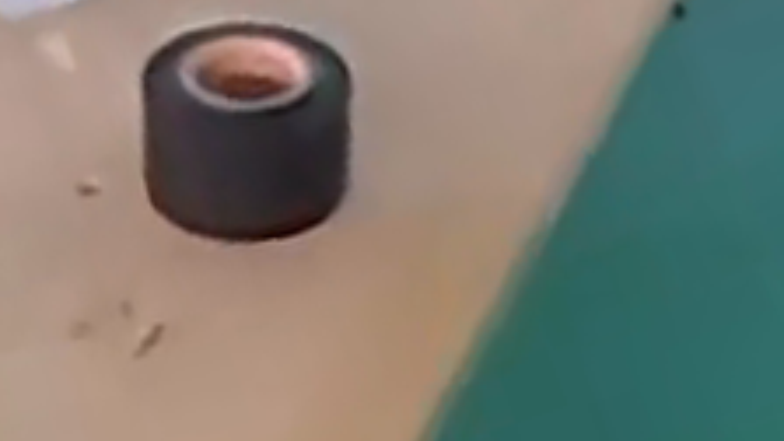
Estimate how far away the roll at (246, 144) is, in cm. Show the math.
Endpoints: (246, 21), (246, 241)
True size ≈ 6.4 cm
Size in the image = 241 − 21 = 220 px
Focal length ≈ 2320 px
Distance = focal length × true size / size in the image = 2320 × 6.4 / 220 = 67.5 cm
